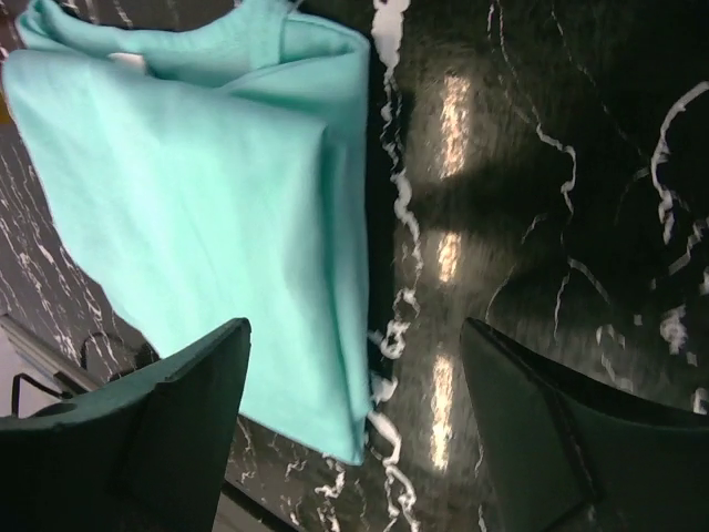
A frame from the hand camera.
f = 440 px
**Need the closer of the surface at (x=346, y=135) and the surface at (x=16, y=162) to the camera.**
The surface at (x=346, y=135).

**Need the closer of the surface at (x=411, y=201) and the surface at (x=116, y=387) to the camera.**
The surface at (x=116, y=387).

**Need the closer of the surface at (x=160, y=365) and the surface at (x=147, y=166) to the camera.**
The surface at (x=160, y=365).

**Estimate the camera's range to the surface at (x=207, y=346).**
11.5 cm.

